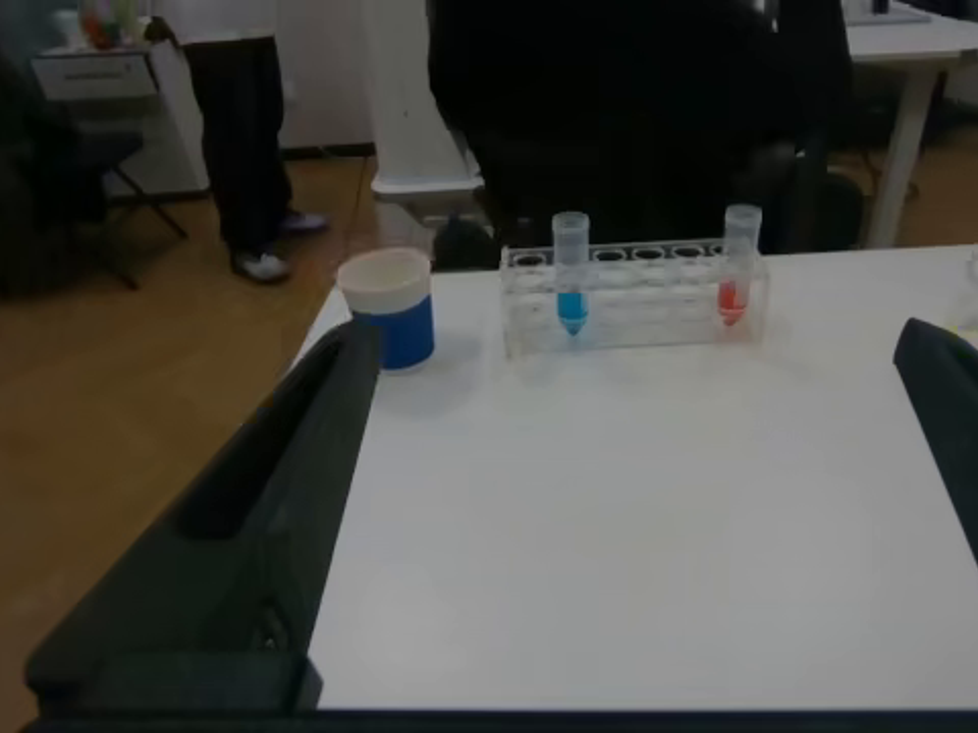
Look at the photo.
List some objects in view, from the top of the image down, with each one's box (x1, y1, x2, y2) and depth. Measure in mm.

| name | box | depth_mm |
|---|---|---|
| black office chair | [432, 0, 862, 252] | 923 |
| white desk | [31, 45, 210, 198] | 2577 |
| black office chair | [63, 130, 187, 291] | 2147 |
| plastic test tube | [717, 206, 762, 326] | 546 |
| plastic test tube | [552, 212, 589, 336] | 547 |
| clear test tube rack | [501, 238, 770, 358] | 669 |
| blue and white cup | [336, 248, 434, 371] | 523 |

